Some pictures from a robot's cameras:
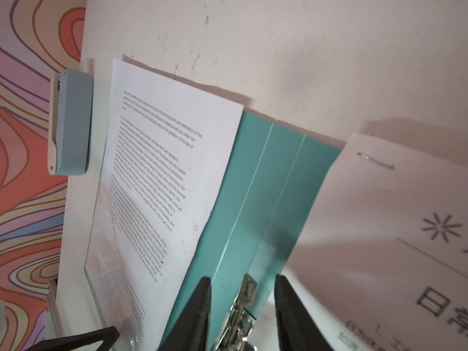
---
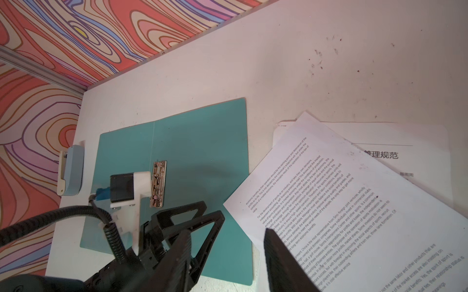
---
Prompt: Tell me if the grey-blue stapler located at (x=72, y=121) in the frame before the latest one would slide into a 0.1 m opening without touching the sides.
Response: yes

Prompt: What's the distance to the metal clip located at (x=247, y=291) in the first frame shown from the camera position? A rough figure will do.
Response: 0.12 m

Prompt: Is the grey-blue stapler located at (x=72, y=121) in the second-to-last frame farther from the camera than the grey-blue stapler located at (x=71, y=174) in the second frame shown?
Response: no

